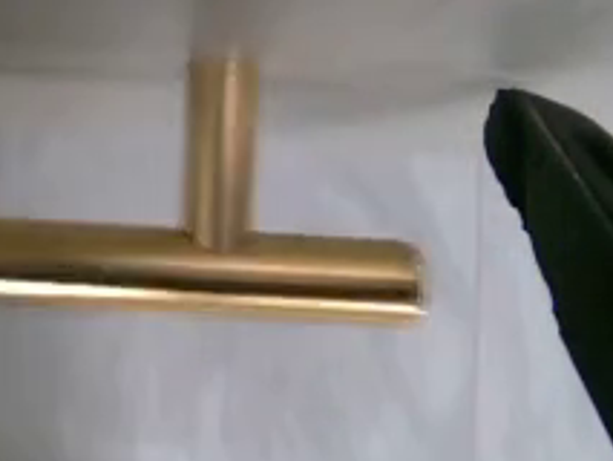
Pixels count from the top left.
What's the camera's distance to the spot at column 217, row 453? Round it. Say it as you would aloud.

Fifty-four centimetres.

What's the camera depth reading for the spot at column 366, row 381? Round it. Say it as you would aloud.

Fifty-seven centimetres.

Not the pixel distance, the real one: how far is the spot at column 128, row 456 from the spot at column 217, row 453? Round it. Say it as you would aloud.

Five centimetres.

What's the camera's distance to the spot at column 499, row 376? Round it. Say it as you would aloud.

Sixty centimetres.

